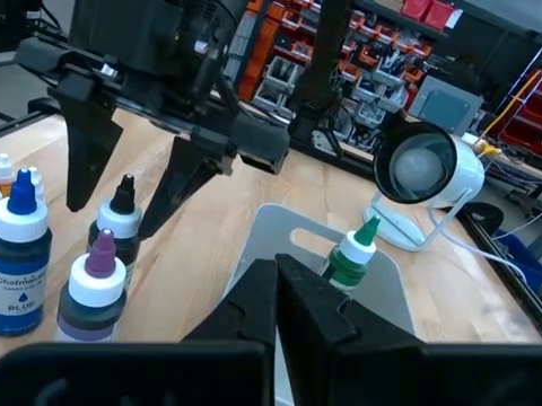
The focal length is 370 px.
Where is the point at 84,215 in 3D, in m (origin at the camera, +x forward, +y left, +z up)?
(0.348, 0.185, -0.013)

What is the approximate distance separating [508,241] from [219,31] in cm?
315.3

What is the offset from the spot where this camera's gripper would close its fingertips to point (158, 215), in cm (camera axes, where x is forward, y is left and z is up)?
(11.8, 7.2, 1.1)

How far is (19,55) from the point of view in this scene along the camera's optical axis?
0.700 feet

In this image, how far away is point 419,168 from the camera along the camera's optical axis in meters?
0.52

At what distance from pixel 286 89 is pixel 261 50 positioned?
34.4 centimetres

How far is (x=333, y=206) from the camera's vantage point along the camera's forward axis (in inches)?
23.17

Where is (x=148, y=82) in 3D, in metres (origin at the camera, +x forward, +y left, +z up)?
(0.212, 0.073, 0.071)

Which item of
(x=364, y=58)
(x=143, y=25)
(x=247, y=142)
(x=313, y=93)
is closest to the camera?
(x=143, y=25)

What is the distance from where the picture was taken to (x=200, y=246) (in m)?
0.38

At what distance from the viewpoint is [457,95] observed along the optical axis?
2.12 meters

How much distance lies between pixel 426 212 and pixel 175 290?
1.786 ft

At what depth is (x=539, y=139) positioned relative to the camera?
3.84m

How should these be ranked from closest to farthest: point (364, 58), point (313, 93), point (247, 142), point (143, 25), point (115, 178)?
point (143, 25)
point (247, 142)
point (115, 178)
point (313, 93)
point (364, 58)

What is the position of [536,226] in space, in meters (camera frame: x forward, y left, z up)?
(3.390, -2.303, -0.203)

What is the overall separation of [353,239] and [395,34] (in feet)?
6.85

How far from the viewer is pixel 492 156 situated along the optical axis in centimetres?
213.0

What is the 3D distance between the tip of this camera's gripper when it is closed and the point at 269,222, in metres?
0.23

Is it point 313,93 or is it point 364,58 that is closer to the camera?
point 313,93

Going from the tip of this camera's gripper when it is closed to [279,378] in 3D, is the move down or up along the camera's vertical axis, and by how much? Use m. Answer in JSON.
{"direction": "down", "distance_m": 0.117}

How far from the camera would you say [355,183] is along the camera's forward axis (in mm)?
719

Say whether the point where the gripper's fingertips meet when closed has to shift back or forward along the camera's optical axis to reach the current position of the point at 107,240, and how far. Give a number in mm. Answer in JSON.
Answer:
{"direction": "forward", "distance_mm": 65}

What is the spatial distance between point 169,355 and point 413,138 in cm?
54.4

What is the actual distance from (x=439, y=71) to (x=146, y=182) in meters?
2.21

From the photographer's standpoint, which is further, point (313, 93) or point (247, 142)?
point (313, 93)

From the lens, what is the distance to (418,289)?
1.586ft

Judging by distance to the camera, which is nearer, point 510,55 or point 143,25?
point 143,25
